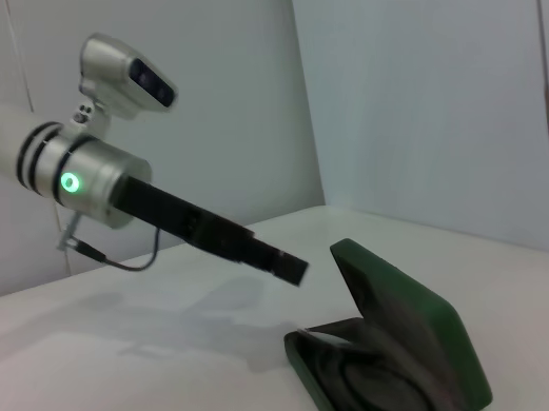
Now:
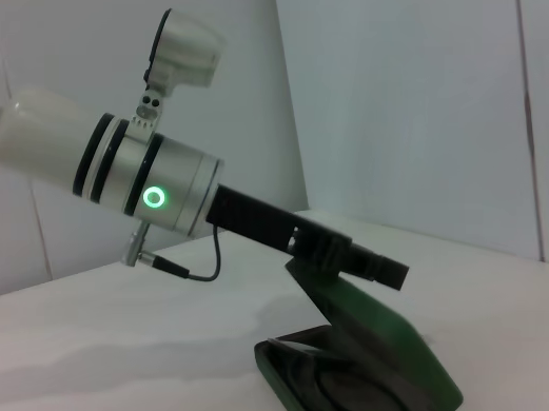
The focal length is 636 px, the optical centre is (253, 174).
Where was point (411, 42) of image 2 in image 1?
[427, 35]
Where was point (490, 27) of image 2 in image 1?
[508, 18]
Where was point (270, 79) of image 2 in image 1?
[284, 75]
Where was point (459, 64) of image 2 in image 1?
[477, 56]
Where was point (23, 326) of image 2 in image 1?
[44, 323]
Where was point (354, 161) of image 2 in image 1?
[370, 156]
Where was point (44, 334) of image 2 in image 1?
[65, 331]
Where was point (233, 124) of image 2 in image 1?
[248, 121]
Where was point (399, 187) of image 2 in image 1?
[417, 181]
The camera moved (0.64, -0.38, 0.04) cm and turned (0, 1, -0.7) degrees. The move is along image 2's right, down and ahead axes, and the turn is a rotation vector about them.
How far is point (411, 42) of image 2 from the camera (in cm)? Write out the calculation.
In image 1: (427, 35)
Lens distortion: small
With the camera's turn undone = (427, 35) rotated by (0, -1, 0.7) degrees = (417, 38)
Disparity in x = 417 - 411 = 6 px, too small to triangulate
Depth ≈ 62.7 cm
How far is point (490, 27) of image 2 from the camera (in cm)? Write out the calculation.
In image 1: (508, 18)
Lens distortion: small
With the camera's turn undone = (508, 18) rotated by (0, -1, 0.7) degrees = (497, 22)
Disparity in x = 497 - 490 = 7 px, too small to triangulate
Depth ≈ 54.1 cm
